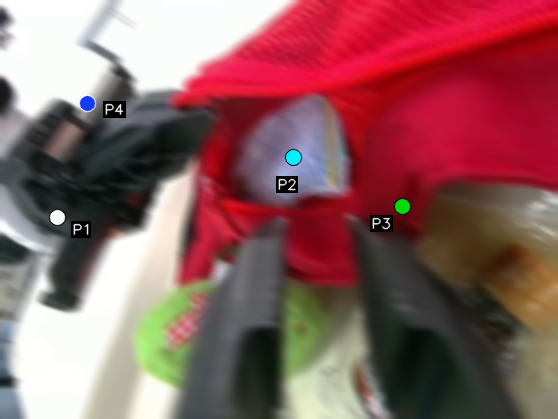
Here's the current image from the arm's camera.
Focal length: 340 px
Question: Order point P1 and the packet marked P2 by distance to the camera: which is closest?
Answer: packet marked P2

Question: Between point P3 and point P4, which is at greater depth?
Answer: point P4

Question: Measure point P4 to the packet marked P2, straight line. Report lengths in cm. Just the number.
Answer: 11.4

